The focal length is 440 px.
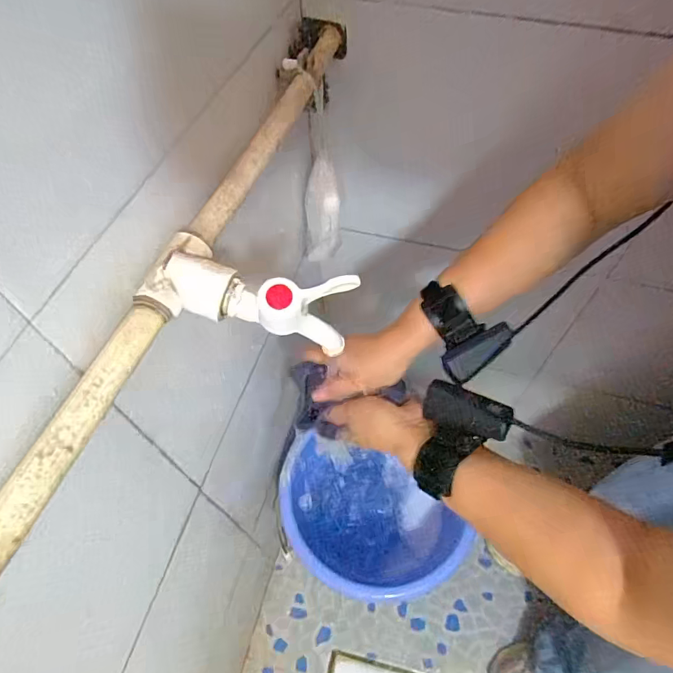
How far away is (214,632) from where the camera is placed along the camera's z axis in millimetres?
876

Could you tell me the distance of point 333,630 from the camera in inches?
35.07

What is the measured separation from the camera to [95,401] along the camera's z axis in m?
0.238

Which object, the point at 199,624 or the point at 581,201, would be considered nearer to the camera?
the point at 581,201

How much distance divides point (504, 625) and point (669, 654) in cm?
81.3

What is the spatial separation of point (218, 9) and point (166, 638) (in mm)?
1013

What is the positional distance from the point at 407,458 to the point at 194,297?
220mm

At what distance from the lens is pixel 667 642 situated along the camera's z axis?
226 mm

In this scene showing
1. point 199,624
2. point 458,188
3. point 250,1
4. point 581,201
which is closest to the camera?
point 581,201

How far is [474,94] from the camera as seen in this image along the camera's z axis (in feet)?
1.556

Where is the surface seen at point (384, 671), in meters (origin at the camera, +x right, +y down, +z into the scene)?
(0.096, 0.663, 0.850)

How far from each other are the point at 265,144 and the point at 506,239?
0.217 metres

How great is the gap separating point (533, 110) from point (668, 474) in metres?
0.403

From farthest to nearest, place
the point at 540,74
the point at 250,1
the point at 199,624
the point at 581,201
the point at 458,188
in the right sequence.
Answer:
the point at 199,624 → the point at 458,188 → the point at 540,74 → the point at 250,1 → the point at 581,201

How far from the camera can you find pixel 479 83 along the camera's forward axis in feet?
1.526

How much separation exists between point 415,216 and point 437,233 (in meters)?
0.047

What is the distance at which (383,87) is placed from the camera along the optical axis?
1.693 feet

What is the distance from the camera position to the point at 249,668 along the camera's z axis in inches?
33.66

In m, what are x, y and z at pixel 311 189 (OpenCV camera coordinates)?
(-0.030, -0.179, 0.543)

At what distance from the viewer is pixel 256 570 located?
93.3 cm

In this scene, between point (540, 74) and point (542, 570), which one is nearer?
point (542, 570)

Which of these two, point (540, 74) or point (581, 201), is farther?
point (540, 74)

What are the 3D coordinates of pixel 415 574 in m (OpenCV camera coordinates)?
(0.123, 0.366, 0.662)
